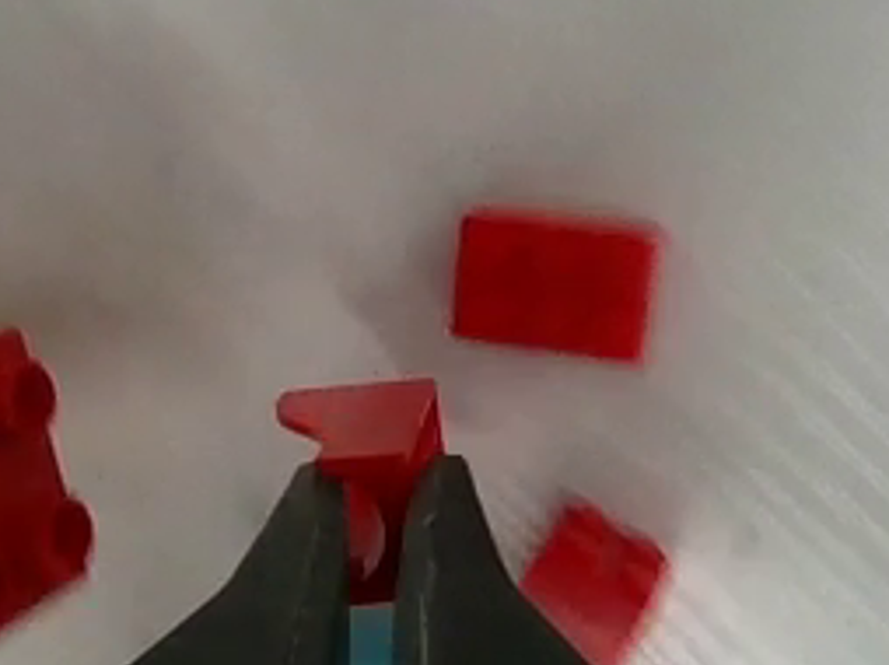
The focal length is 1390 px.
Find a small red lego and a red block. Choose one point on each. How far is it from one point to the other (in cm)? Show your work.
Small red lego: pixel (376, 432), depth ≈ 15.1 cm
Red block: pixel (547, 281), depth ≈ 16.3 cm
Difference across the image ≈ 2.6 cm
Depth difference = 16.3 - 15.1 = 1.2 cm
Straight-line distance = sqrt(difference across the image^2 + depth difference^2) = sqrt(2.6^2 + 1.2^2) = 2.9 cm
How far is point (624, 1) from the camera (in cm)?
16.2
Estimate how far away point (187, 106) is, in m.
0.181
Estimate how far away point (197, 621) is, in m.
0.099
